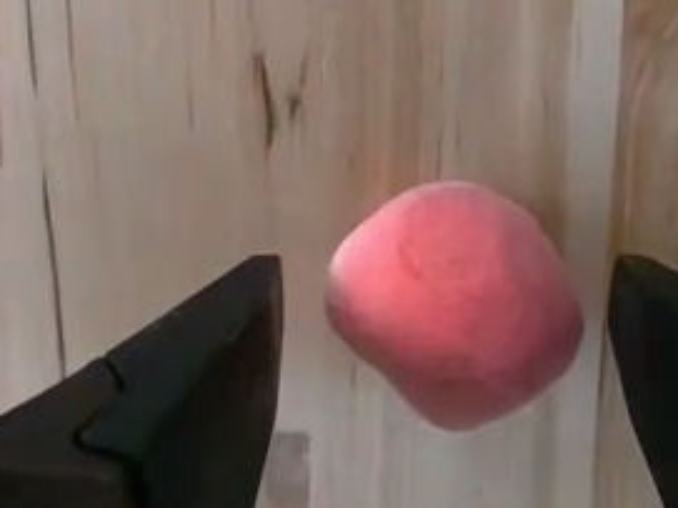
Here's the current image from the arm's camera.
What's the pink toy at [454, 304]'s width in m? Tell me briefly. The pink toy at [454, 304]: about 0.032 metres.
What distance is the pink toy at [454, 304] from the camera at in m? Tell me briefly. Somewhere near 0.102 metres.
